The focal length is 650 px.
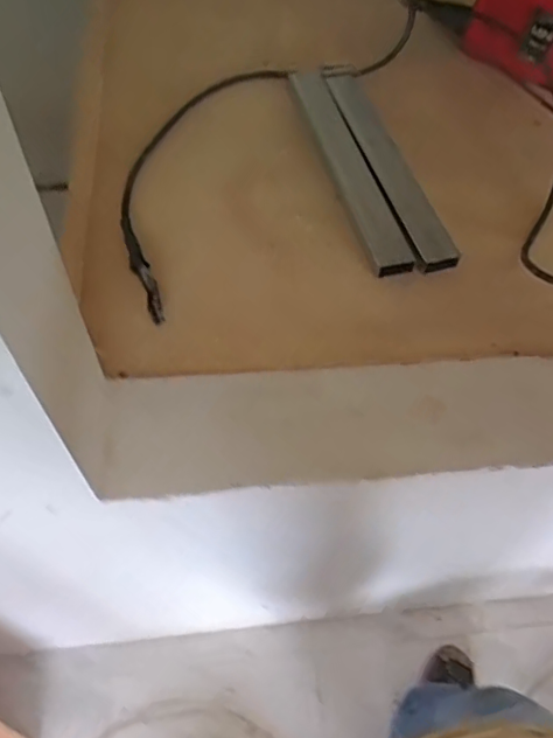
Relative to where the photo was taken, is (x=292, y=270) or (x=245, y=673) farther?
(x=245, y=673)

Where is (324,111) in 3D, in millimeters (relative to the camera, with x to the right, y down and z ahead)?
(73, -390, 979)

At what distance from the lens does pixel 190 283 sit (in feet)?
2.667

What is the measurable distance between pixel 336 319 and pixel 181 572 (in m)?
0.461

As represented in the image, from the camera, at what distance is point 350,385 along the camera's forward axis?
2.362ft

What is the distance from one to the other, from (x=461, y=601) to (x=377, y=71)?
3.564 feet

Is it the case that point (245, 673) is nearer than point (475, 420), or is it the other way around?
point (475, 420)

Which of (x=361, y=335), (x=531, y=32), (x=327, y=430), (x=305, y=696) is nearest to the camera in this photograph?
(x=327, y=430)

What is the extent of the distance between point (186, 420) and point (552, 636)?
1.119 meters

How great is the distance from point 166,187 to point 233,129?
0.523 feet

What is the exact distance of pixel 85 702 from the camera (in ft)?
4.180

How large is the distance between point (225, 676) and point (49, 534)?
0.751 meters

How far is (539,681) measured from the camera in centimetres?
134.9

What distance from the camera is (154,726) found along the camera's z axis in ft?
4.138

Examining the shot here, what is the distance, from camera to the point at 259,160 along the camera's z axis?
947mm

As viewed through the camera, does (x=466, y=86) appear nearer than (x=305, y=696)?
Yes

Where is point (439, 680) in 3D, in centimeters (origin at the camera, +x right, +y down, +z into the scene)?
(31.4, 59.9, 125.4)

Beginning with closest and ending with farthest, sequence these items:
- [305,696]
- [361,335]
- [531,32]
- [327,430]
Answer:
[327,430] < [361,335] < [531,32] < [305,696]

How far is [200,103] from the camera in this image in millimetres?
1019

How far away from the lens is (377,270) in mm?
831

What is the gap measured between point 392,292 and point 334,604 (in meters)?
0.633

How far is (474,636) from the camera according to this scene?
1391 mm

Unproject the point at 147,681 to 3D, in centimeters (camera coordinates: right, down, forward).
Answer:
(-25.3, 61.2, 129.5)
